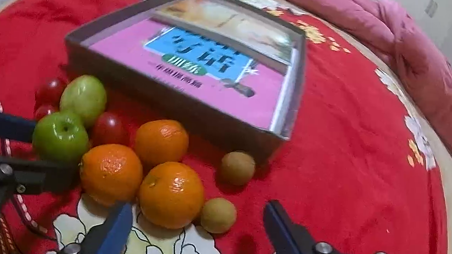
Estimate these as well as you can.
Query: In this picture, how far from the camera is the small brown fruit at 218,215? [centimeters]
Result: Approximately 12.9 cm.
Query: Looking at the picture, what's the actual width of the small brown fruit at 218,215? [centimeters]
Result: Approximately 2.2 cm.
